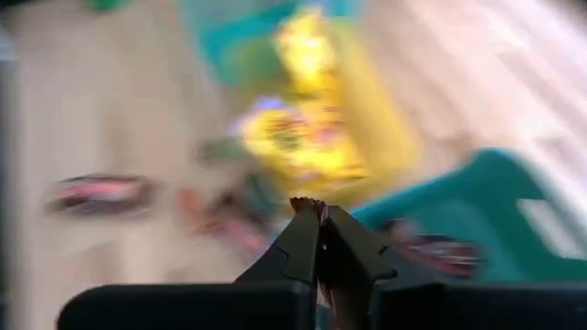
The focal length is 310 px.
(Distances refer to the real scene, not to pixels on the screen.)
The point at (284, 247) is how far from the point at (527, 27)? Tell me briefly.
About 47.9 cm, straight-line.

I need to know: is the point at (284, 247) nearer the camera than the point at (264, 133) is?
yes

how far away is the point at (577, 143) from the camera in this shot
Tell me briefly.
Estimated at 32.1 cm.

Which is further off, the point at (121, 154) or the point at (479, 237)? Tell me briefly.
It would be the point at (121, 154).

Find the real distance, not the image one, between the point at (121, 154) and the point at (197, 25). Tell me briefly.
19.6 cm or so.

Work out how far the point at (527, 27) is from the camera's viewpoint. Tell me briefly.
Maybe 39.1 cm.

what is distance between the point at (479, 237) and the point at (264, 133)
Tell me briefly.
The distance is about 21.8 cm.

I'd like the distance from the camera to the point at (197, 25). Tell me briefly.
I'd say 41.2 cm.

